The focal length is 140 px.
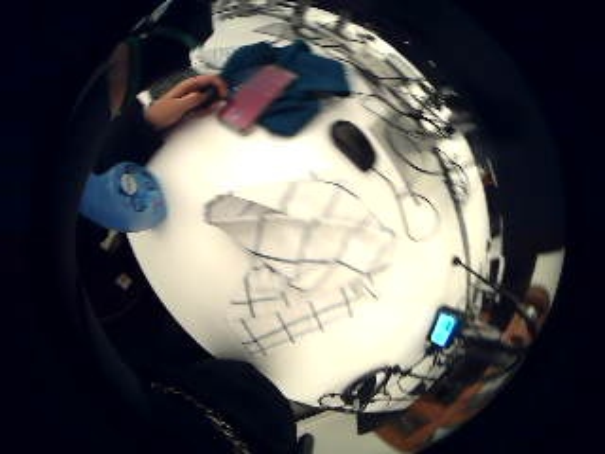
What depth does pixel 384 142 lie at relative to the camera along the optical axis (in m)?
0.302

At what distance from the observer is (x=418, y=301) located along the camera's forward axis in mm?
289

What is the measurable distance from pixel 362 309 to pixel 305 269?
0.172 meters

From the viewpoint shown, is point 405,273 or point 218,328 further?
point 405,273

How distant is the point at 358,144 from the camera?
0.276 m

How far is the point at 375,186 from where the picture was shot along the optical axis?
0.286m

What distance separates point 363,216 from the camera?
0.243m

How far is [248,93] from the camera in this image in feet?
0.721

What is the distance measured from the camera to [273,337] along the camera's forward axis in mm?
207

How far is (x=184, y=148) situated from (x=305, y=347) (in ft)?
1.569

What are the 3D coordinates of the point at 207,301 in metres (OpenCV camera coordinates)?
(-0.178, 0.148, 0.196)

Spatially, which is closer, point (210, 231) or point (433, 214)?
point (210, 231)

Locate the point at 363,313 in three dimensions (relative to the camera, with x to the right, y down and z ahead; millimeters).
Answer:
(120, 200, 254)

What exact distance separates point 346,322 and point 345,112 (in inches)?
19.21

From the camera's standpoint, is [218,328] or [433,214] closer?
[218,328]

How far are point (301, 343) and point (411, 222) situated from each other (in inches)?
14.12

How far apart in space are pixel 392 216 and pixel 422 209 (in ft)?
0.432

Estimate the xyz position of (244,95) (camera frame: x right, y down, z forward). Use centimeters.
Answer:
(-12.9, -25.6, 21.9)

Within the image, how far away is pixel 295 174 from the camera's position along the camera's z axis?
0.246 m

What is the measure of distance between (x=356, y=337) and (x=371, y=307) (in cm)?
7.8

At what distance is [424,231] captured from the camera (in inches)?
12.29
